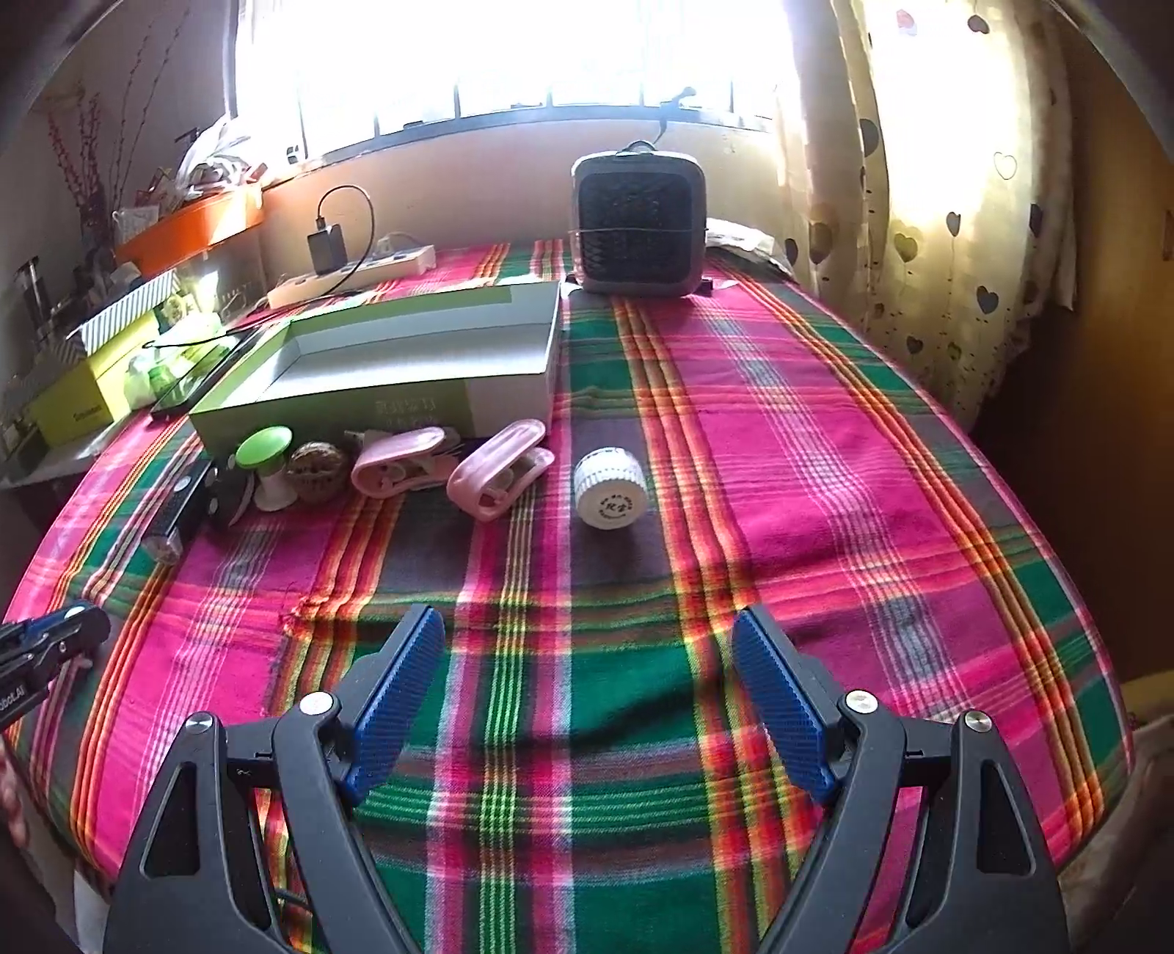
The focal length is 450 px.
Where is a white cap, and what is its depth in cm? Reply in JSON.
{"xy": [609, 478], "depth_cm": 15.9}
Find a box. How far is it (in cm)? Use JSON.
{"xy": [470, 359], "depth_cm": 28.8}
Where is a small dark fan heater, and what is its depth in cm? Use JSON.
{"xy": [637, 233], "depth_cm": 32.6}
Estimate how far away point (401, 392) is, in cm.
20.1
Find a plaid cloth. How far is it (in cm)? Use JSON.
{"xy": [588, 787], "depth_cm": 10.5}
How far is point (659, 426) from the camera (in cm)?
22.5
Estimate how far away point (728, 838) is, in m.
0.09
